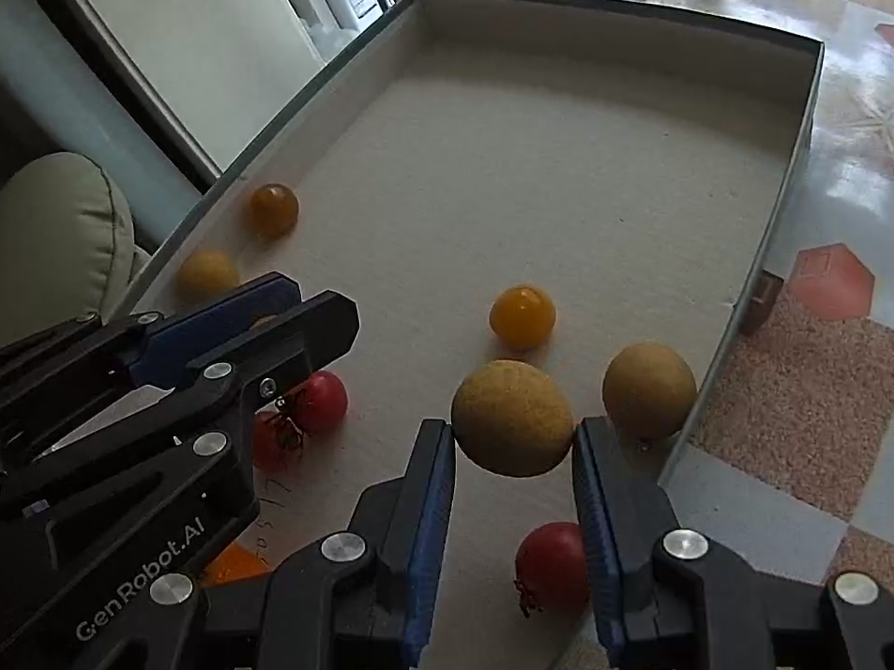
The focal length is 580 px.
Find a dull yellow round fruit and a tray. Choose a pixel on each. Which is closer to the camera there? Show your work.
Dull yellow round fruit: pixel (511, 416), depth: about 11.4 cm
Tray: pixel (605, 153), depth: about 22.1 cm
Comparison: 11.4 < 22.1
Answer: dull yellow round fruit
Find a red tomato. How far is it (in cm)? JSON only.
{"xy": [553, 560], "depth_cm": 12.8}
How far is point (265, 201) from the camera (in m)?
0.232
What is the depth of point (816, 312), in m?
0.168
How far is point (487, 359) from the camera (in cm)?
18.6
